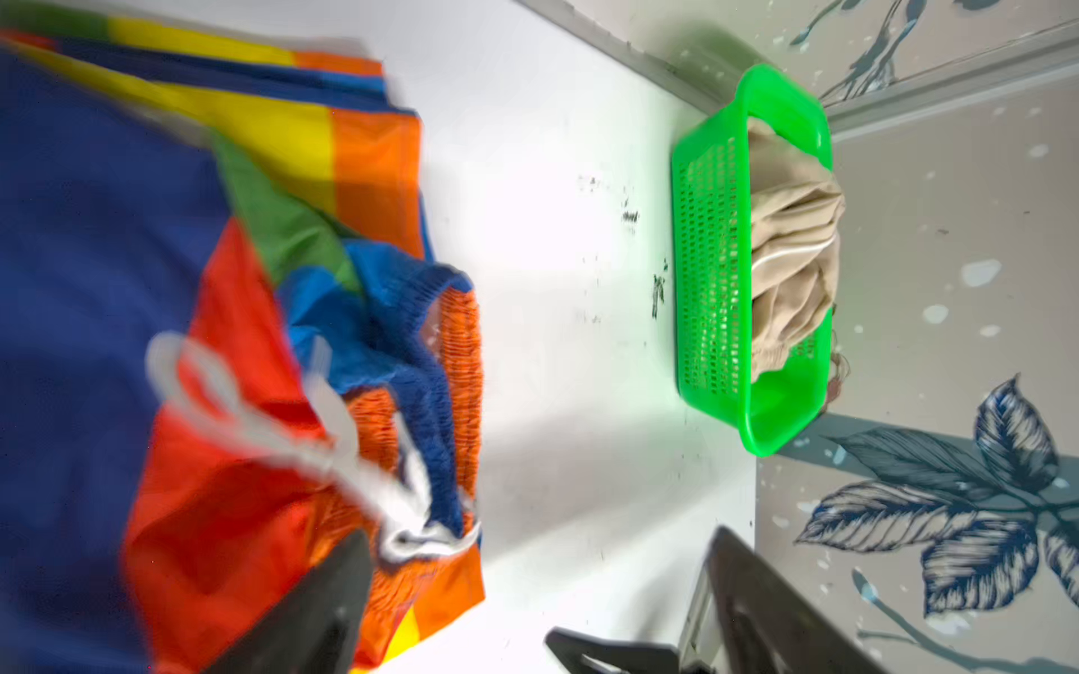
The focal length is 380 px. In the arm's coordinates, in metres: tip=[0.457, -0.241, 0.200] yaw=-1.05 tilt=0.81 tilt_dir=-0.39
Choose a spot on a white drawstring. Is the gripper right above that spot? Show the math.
White drawstring: pixel (253, 436)
Where the gripper would land: (366, 430)
Error right in the picture ≈ -0.047 m
Error up in the picture ≈ 0.002 m
Picture right, in the arm's axes = (cos(yaw), sin(yaw)) = (cos(-1.05), sin(-1.05)) = (0.498, -0.867)
Picture up, in the arm's axes = (-sin(yaw), cos(yaw)) = (0.867, 0.498)
Move = error right * picture right + error up * picture up = -0.047 * (0.498, -0.867) + 0.002 * (0.867, 0.498) = (-0.022, 0.042) m
Goal = tip + move = (0.457, -0.241) + (-0.022, 0.042) = (0.435, -0.199) m
Distance to move = sqrt((-0.022)^2 + 0.042^2) = 0.047 m
Lined up (within 0.02 m)? 0.047 >= 0.02, so no
